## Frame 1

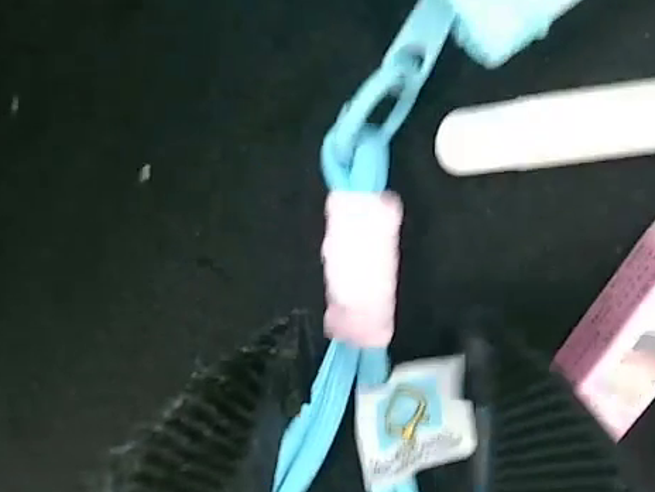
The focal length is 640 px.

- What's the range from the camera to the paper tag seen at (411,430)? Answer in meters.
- 0.145 metres
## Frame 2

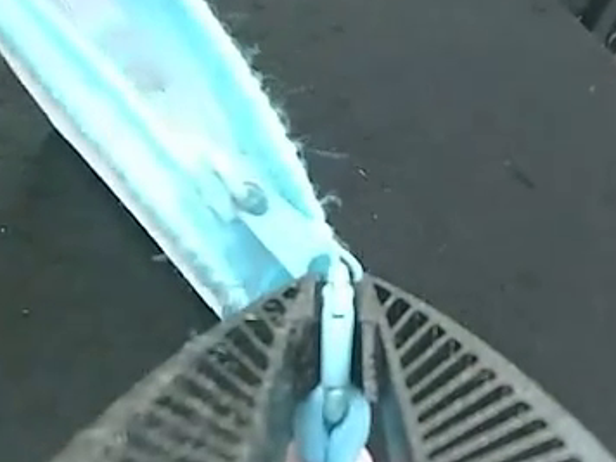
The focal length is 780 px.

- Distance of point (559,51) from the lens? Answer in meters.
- 0.438 metres
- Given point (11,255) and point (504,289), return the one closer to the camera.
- point (11,255)
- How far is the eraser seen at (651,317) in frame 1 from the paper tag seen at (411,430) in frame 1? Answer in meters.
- 0.057 metres
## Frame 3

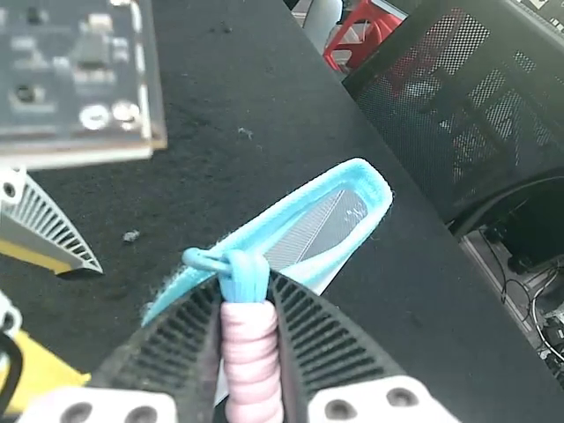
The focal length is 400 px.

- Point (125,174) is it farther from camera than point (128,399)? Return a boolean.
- true
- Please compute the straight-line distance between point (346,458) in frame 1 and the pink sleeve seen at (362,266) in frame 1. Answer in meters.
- 0.059 metres
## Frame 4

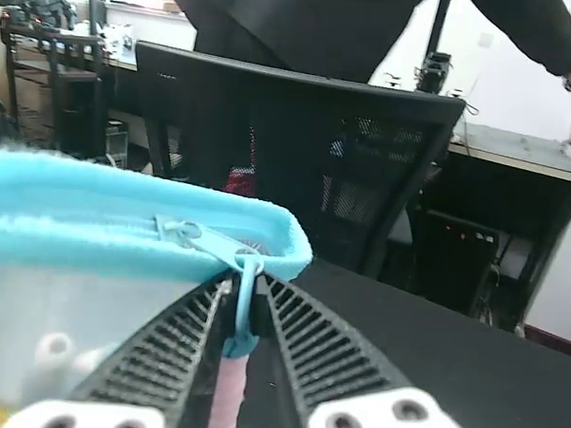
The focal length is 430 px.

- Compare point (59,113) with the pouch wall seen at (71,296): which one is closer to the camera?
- the pouch wall seen at (71,296)
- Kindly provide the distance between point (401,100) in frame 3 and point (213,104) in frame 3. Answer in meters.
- 0.317 metres
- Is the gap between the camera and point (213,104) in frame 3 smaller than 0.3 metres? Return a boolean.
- false
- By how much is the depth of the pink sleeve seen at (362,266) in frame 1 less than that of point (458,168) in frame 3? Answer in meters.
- 0.510 metres
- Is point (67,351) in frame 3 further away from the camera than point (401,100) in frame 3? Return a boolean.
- false
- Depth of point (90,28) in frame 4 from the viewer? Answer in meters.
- 2.318 metres
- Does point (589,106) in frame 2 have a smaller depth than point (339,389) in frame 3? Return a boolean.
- false
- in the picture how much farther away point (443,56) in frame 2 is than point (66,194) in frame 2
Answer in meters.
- 0.091 metres
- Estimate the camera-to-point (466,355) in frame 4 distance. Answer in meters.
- 0.370 metres
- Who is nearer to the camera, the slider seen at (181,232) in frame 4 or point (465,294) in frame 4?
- the slider seen at (181,232) in frame 4
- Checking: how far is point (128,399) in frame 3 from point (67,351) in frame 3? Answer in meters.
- 0.255 metres
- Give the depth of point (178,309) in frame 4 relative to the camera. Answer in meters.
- 0.107 metres
